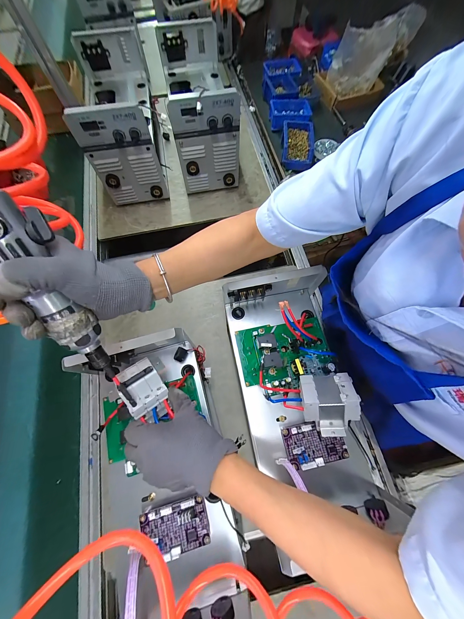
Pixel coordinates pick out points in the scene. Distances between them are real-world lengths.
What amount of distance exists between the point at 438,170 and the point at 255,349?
13.04 inches

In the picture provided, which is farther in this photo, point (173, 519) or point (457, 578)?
point (173, 519)

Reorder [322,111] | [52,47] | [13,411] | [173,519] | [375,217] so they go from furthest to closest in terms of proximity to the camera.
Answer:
[52,47]
[322,111]
[13,411]
[173,519]
[375,217]

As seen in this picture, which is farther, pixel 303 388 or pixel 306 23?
pixel 306 23

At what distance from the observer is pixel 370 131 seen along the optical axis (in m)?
0.206

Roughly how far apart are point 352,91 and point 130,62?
2.847 ft

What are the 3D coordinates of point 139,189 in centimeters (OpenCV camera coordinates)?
(-29.4, -38.3, 71.7)

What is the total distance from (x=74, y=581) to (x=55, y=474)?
8.04 inches

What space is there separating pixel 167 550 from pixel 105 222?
845 millimetres

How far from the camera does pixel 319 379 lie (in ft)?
1.176

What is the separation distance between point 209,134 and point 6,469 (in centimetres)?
97.1

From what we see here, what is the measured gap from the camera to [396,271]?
0.701ft

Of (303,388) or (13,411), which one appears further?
(13,411)

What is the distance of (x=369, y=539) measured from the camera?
8.44 inches

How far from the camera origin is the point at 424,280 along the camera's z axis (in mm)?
197

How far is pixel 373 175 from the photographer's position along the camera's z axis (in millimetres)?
203

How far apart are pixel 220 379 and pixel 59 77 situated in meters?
1.099

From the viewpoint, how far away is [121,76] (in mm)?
762

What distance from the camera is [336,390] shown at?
33.7 cm

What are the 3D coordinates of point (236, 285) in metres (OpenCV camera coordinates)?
(0.007, -0.039, 0.366)

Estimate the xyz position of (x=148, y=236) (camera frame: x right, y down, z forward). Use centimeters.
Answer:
(-29.0, -25.2, 77.8)

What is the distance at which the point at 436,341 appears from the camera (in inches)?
7.97

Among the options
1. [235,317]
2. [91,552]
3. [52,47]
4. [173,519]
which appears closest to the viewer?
[91,552]
